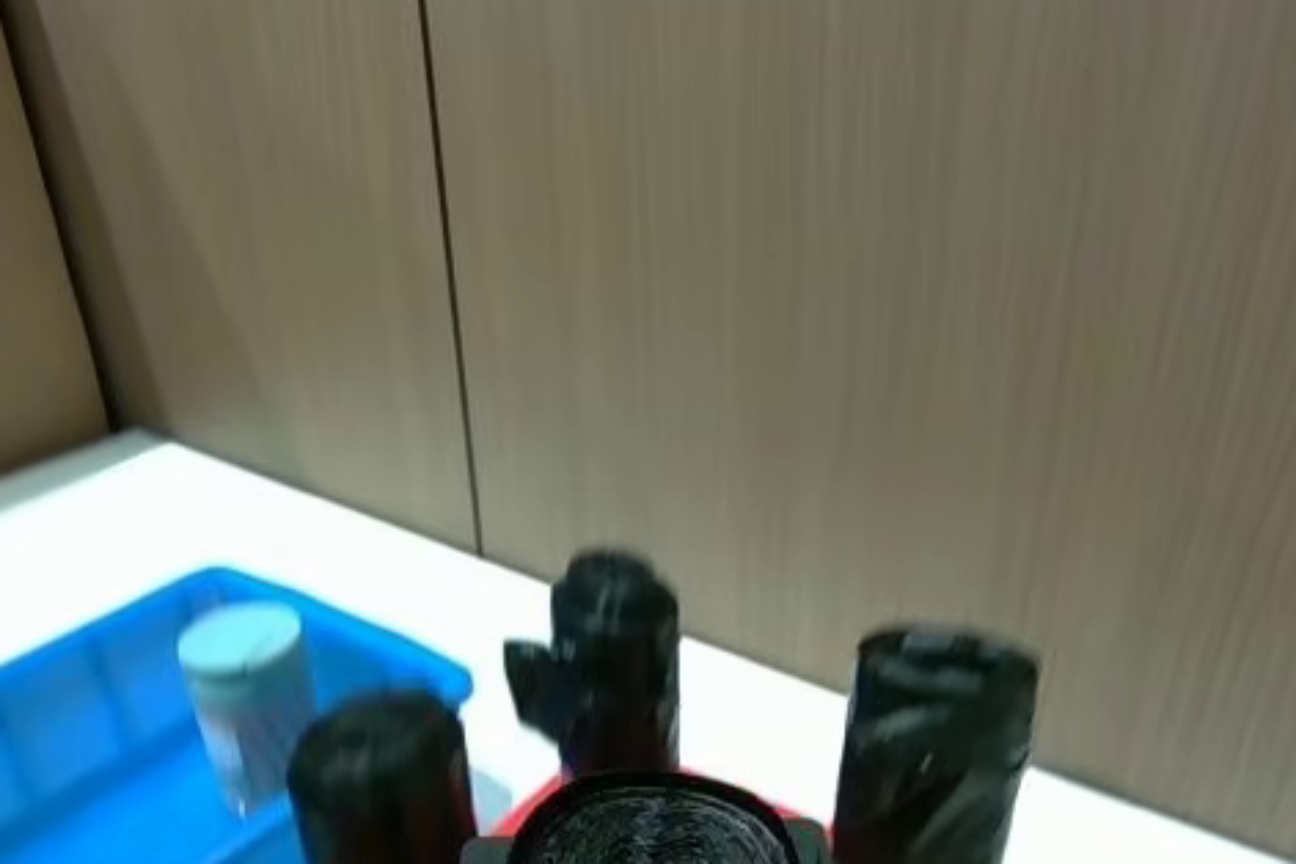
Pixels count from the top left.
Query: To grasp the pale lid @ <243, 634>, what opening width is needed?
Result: 4.7 centimeters.
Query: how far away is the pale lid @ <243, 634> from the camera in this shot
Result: 44.0 centimeters.
